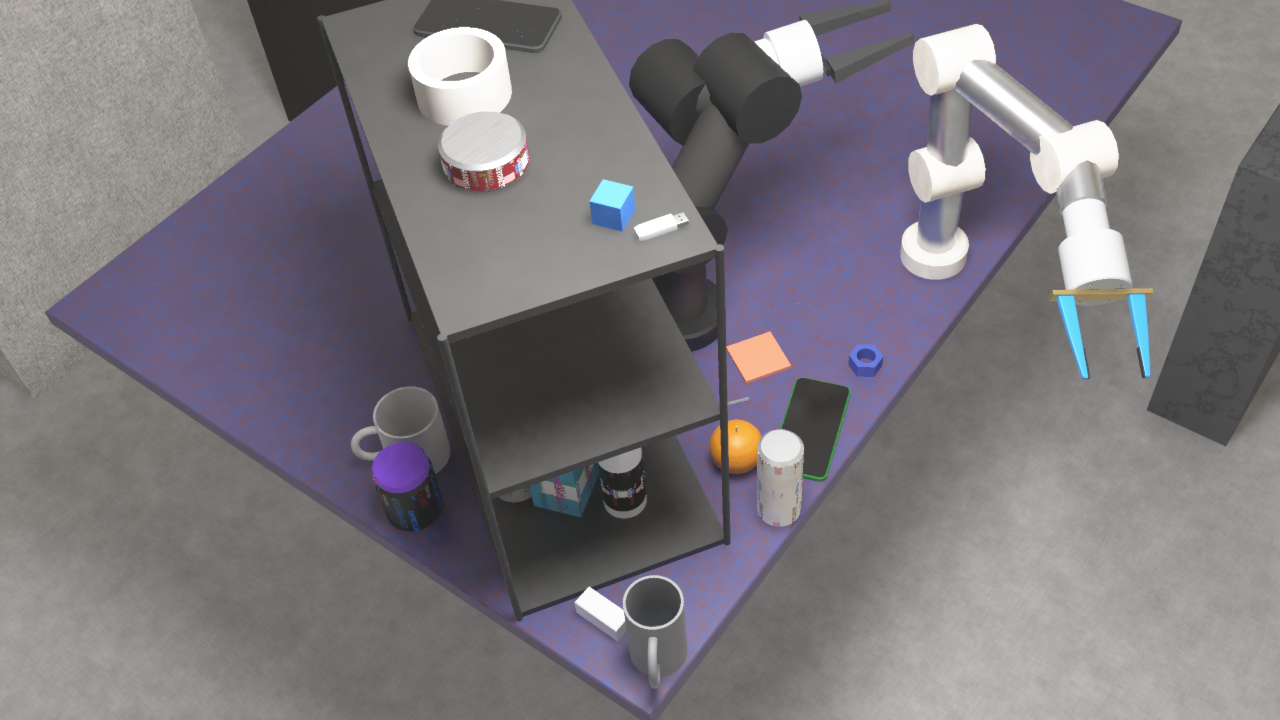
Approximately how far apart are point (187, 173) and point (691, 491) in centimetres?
182.6

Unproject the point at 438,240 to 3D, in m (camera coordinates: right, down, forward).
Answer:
(-0.188, -0.111, 1.244)

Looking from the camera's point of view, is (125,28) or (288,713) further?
(125,28)

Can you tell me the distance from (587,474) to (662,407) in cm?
23.5

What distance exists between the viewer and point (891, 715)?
233.6 cm

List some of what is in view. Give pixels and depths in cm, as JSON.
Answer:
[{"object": "phone", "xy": [493, 19], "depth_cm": 144.4}]

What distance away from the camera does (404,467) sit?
1584mm

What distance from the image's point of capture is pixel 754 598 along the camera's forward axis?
250.0 cm

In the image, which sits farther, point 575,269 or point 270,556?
point 270,556

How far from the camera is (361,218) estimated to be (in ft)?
6.58

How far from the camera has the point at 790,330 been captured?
5.939 ft

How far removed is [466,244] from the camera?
1.24 metres

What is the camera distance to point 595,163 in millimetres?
1298

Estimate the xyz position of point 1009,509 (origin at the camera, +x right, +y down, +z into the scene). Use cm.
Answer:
(71.7, 29.0, 258.8)

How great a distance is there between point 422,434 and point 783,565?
110.0 cm

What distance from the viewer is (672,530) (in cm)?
160.7

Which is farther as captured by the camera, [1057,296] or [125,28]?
[125,28]

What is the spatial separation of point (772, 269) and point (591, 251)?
2.302 feet
